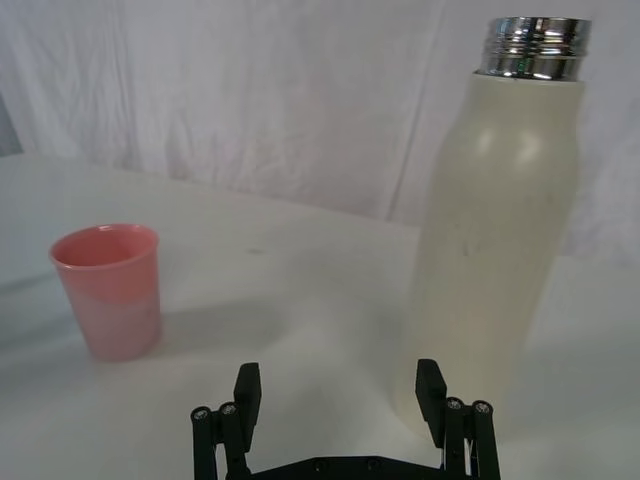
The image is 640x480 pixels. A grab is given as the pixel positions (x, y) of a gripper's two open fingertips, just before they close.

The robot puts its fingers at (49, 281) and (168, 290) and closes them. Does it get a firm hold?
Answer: Yes

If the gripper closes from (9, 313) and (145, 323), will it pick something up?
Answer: No

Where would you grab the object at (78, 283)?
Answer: [[41, 296], [177, 266]]

